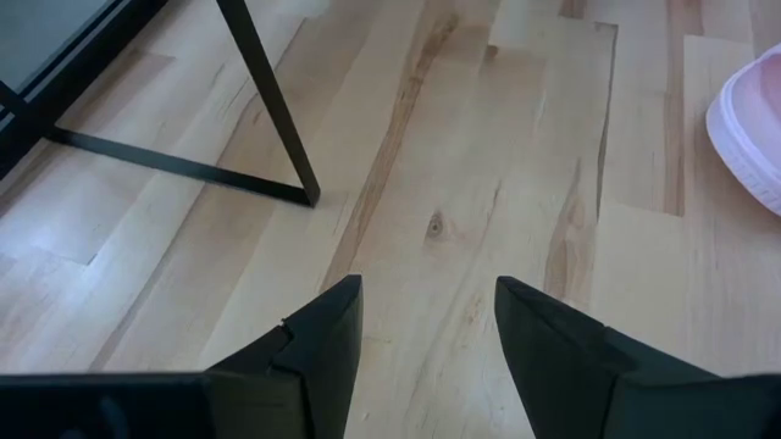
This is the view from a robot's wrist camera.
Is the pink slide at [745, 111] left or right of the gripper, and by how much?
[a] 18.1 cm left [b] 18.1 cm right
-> b
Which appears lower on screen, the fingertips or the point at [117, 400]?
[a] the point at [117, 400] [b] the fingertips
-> a
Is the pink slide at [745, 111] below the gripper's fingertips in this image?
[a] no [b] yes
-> a
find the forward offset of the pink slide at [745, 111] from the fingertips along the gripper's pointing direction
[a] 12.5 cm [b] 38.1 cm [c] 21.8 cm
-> a
